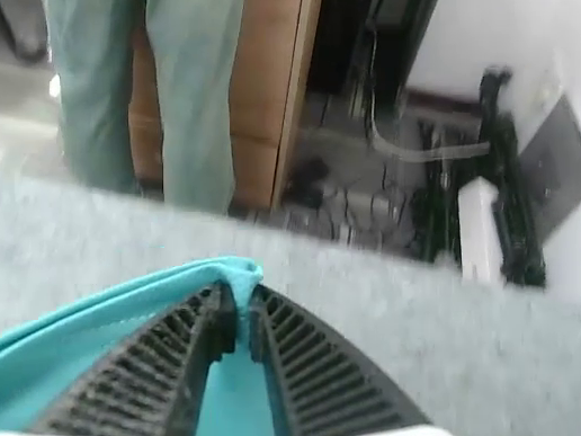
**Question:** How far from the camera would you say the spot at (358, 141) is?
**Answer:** Roughly 59.8 inches

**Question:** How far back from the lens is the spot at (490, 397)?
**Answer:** Roughly 11.3 inches

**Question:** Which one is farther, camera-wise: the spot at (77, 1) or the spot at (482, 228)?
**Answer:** The spot at (482, 228)

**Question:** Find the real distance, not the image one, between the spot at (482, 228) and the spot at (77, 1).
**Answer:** Roughly 37.1 inches

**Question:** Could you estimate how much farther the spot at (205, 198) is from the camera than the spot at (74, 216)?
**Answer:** Roughly 28.9 inches

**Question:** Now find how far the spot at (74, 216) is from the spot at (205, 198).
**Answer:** Roughly 28.9 inches

